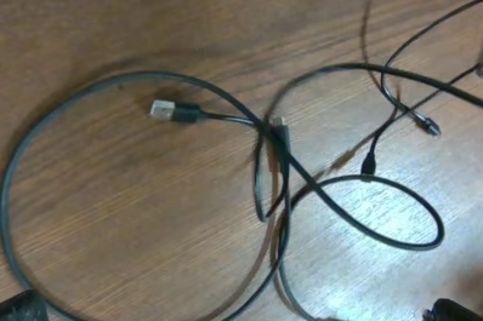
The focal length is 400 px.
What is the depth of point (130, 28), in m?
0.24
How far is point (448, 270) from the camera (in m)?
0.38
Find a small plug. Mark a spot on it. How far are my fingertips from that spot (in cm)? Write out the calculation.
Where the fingertips would meet: at (241, 316), depth ≈ 9.5 cm
Small plug: at (168, 110), depth ≈ 25.0 cm
Forward = object depth - fingertip depth = 25.0 - 9.5 = 15.5 cm
Right of the fingertips ≈ -4.8 cm
Down from the fingertips ≈ -7.6 cm
Total distance = √(forward² + right² + down²) = √(15.5² + (-4.8)² + (-7.6)²) = 17.9 cm
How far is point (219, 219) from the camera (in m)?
0.27
